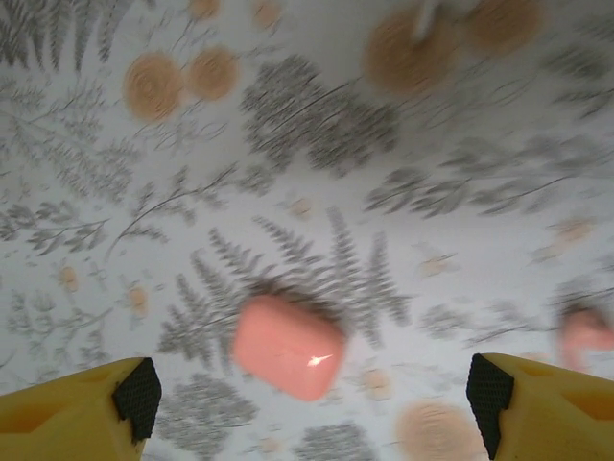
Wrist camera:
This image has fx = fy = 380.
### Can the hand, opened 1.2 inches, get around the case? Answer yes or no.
no

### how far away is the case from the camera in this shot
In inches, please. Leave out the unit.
7.5

